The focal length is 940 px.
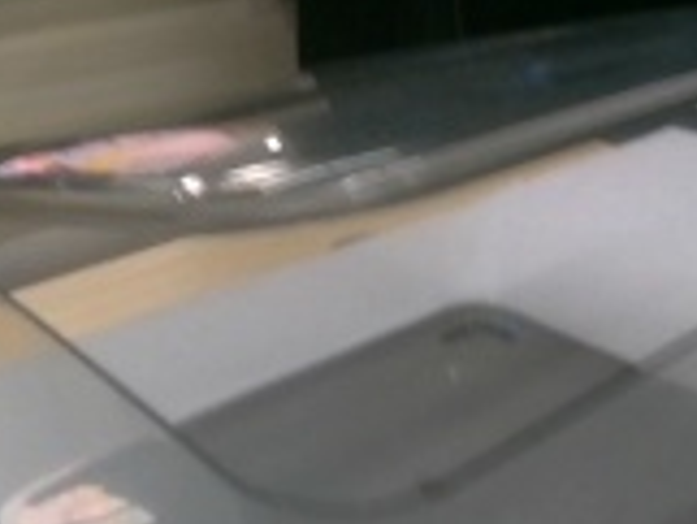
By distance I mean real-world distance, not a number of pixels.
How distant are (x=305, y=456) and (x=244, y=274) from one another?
6.4 cm

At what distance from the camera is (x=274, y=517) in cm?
13.3

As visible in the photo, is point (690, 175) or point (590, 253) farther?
point (590, 253)

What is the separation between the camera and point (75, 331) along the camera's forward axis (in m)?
0.279

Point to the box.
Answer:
(430, 456)

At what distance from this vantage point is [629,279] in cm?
34.9

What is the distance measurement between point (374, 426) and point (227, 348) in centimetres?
5.7

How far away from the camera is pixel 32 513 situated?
0.717ft

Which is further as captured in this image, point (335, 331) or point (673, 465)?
point (335, 331)

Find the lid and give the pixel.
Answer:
(387, 132)

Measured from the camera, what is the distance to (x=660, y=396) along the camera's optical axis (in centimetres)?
17.1

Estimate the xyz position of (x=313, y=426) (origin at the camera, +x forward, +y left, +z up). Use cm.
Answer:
(31.5, 1.2, -5.6)

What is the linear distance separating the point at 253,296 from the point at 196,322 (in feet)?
0.077

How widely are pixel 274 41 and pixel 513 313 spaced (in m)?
1.505

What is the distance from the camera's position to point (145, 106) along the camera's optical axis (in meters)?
1.657

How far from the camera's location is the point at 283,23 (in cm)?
181.7

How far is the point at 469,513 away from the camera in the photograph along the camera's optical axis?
0.142 m

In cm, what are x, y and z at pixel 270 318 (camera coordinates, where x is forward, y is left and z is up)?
(33.1, 2.8, -2.0)

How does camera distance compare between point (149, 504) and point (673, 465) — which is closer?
point (149, 504)
